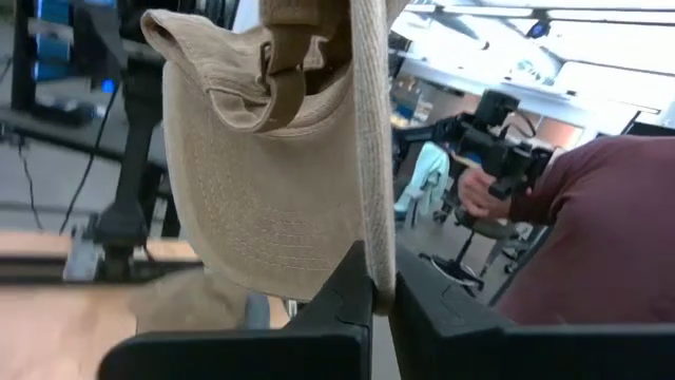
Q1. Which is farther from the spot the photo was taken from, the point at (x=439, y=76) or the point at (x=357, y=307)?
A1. the point at (x=439, y=76)

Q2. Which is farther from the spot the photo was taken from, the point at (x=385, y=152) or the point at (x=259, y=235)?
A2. the point at (x=259, y=235)

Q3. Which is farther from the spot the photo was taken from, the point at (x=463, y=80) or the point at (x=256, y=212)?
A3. the point at (x=463, y=80)

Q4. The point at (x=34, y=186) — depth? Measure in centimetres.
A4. roughly 234.0 cm

